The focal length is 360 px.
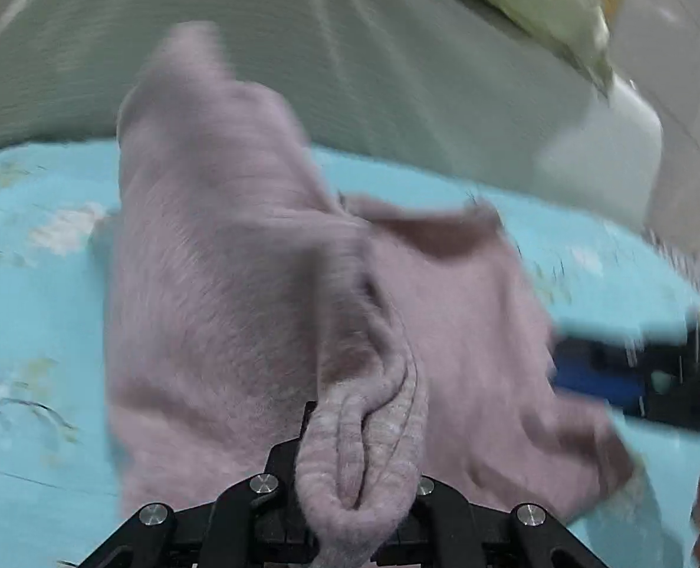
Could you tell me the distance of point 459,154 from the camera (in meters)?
0.476

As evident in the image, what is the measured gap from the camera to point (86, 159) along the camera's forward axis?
296 millimetres

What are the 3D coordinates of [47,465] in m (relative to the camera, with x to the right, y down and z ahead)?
(-0.153, 0.087, 0.118)

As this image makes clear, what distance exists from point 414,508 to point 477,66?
522 millimetres

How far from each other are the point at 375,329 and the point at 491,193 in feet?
1.360

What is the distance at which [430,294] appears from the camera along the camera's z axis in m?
0.257

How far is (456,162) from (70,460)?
20.69 inches

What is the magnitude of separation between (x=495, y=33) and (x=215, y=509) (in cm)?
58.0

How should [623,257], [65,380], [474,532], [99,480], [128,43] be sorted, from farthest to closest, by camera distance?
[623,257] > [128,43] > [65,380] > [99,480] > [474,532]

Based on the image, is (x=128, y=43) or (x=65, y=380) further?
(x=128, y=43)

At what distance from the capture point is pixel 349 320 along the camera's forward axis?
0.390ft

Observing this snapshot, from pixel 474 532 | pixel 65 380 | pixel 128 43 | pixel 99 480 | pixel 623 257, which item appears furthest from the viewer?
pixel 623 257

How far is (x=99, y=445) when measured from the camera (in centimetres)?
13.9

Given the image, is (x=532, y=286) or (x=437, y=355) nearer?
(x=437, y=355)

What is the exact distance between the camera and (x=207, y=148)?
0.158 m

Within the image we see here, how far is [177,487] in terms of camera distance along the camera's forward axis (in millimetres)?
115

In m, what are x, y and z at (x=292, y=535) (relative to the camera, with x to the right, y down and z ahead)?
(-0.012, 0.053, 0.063)

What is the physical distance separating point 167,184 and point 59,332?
12.1 centimetres

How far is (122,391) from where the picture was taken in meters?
0.139

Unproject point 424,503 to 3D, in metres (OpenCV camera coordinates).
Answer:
(0.017, 0.048, 0.069)

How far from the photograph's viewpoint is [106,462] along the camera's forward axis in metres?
0.134

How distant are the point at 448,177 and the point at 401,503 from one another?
44.5 centimetres
